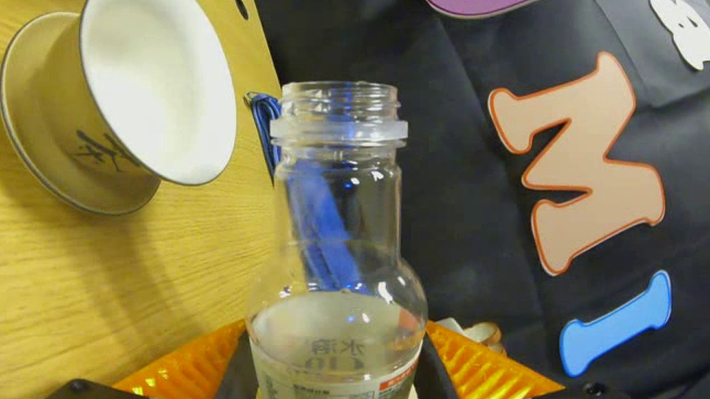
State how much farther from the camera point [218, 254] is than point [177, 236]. 41 mm
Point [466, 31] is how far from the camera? 581 mm
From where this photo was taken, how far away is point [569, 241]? 544 mm
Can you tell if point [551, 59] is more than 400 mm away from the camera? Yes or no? yes
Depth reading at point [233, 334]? 126 mm
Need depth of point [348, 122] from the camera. 91 mm
